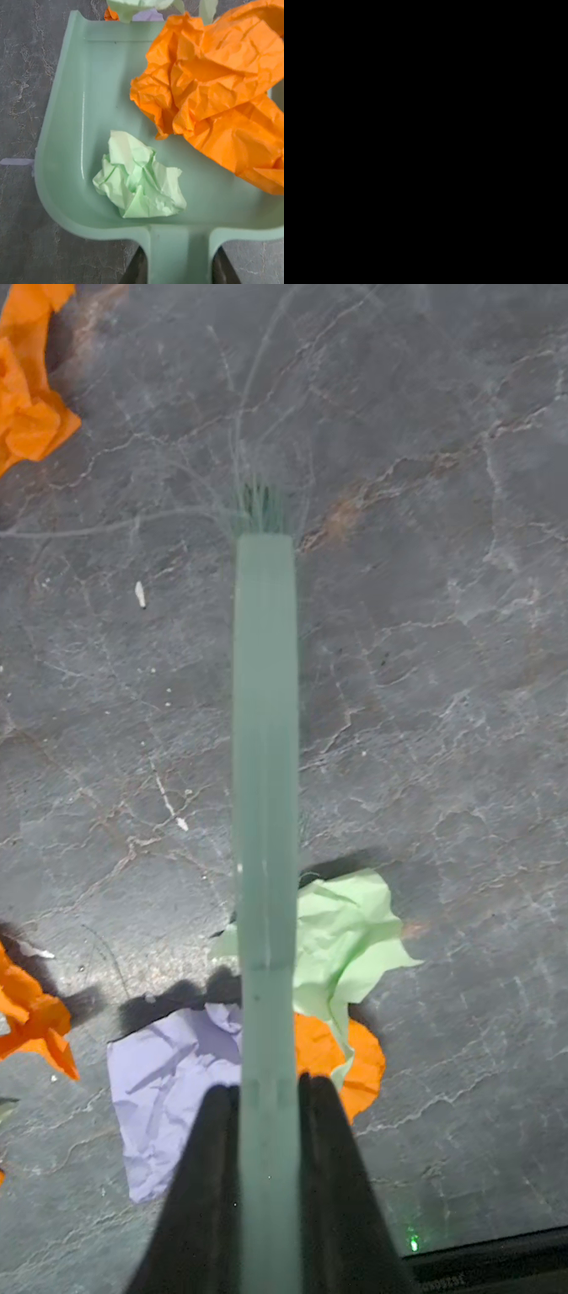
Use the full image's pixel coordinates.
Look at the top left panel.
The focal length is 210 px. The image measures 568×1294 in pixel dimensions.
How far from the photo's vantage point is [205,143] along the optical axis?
0.091 metres

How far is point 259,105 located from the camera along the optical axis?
8.5cm

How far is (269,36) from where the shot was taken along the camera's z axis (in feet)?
0.304

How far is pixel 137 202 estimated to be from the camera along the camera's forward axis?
0.392ft

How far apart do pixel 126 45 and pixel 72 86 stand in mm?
44

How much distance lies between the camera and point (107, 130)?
0.139 m

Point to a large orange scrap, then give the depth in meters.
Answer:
[209,84], 0.086 meters

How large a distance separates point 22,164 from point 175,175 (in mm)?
183

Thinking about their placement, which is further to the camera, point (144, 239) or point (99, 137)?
point (99, 137)

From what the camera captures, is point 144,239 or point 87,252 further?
point 87,252

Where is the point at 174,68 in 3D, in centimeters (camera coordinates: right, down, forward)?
(1.7, -3.4, 10.2)

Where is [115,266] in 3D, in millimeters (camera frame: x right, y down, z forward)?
(-21, 102, 199)

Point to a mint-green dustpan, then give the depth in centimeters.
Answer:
(91, 97), 14.5 centimeters

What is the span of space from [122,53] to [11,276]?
21.1cm

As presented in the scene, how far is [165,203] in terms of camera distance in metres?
0.117

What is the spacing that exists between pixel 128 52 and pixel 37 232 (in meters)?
0.179

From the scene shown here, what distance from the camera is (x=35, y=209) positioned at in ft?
0.746

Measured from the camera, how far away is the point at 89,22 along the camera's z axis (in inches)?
5.78

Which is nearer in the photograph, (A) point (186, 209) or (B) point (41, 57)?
(A) point (186, 209)
